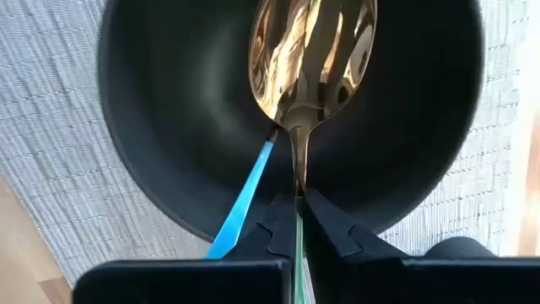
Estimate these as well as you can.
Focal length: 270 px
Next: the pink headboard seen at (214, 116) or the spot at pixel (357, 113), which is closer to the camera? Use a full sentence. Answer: No pink headboard in view, so I can't say.
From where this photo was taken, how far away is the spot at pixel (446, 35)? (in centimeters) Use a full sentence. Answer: Seen from the camera, the spot at pixel (446, 35) lies at a depth of 11.3 cm.
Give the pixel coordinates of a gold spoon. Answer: (311, 51)
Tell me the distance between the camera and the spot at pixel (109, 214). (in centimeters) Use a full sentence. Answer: From where the picture was taken, the spot at pixel (109, 214) is about 19.6 cm away.
